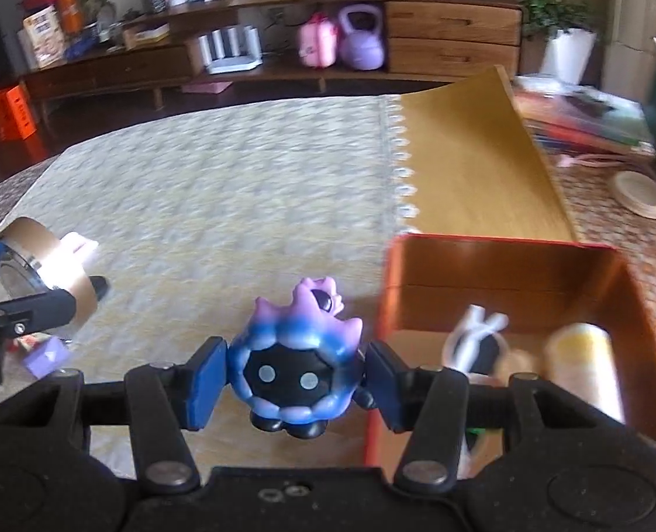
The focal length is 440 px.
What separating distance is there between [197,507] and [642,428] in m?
0.284

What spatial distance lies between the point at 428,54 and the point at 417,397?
1629 mm

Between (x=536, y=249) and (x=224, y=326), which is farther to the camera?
(x=224, y=326)

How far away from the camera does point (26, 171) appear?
0.591m

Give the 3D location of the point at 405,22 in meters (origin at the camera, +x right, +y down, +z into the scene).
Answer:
(0.296, -0.885, 1.400)

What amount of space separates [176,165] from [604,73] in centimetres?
168.4

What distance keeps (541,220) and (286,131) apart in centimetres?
34.4

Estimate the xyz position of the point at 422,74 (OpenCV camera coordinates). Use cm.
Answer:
(36.7, -72.1, 151.6)

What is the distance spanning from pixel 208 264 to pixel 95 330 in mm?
120

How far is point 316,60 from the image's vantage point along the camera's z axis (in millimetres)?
1592

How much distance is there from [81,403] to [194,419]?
2.8 cm

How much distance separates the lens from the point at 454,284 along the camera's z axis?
327 millimetres

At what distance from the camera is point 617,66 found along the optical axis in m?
1.281

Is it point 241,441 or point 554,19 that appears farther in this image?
point 554,19

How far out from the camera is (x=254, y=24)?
5.723 feet

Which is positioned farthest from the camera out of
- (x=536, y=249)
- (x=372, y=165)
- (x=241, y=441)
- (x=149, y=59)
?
(x=149, y=59)

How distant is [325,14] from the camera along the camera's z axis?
5.125 feet

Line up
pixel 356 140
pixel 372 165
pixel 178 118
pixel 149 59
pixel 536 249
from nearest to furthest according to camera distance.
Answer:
pixel 536 249 < pixel 372 165 < pixel 356 140 < pixel 178 118 < pixel 149 59

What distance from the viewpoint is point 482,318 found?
29.0 centimetres

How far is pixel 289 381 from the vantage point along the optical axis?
130mm

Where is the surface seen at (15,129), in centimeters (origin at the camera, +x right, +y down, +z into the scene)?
(-175.3, -75.5, 190.5)

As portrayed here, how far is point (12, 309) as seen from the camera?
0.158 m

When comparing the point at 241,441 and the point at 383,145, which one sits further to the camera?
the point at 383,145
